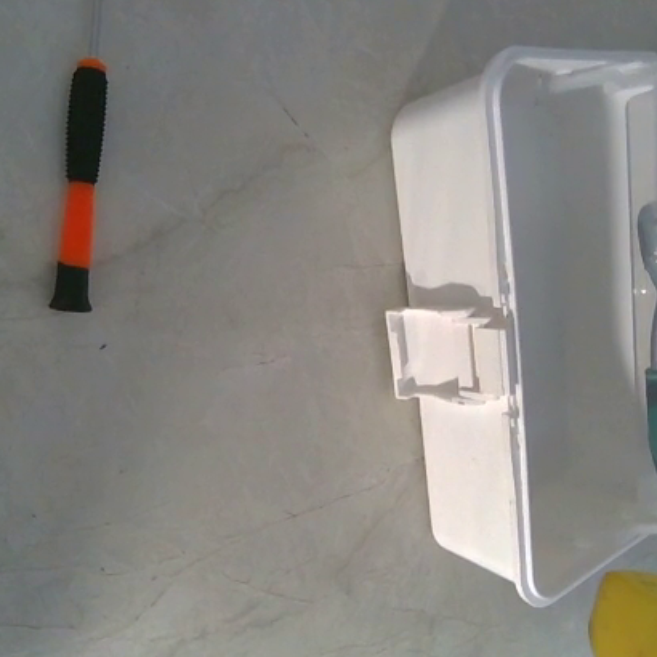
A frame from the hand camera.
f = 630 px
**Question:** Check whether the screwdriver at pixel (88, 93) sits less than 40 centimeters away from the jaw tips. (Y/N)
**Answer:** Y.

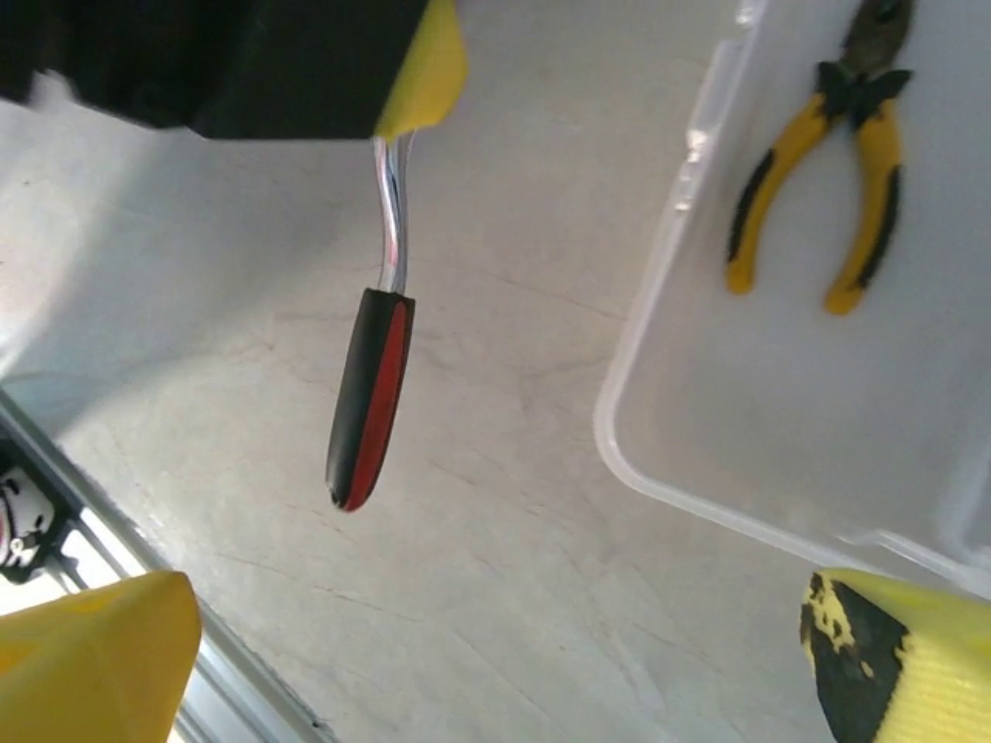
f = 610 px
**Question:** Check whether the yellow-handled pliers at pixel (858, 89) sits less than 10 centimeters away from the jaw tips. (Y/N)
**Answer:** N.

